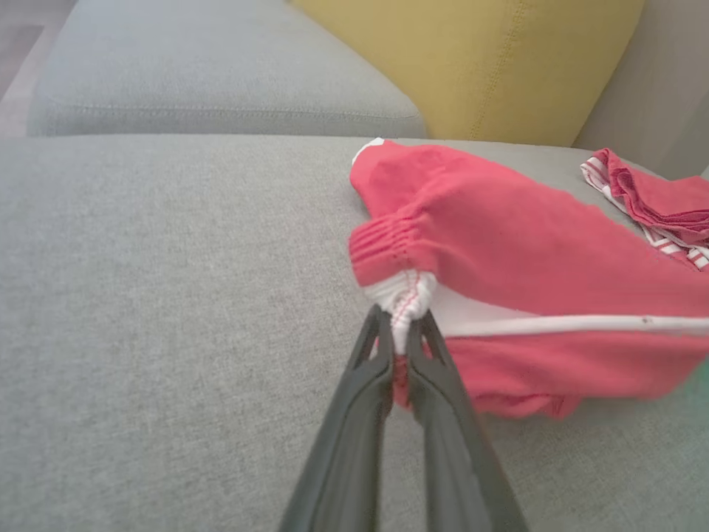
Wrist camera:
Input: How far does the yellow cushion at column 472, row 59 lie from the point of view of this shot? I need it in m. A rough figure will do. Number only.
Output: 0.58
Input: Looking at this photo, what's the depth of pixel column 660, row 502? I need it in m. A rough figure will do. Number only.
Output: 0.14
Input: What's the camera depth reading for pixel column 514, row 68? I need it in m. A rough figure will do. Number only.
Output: 0.55
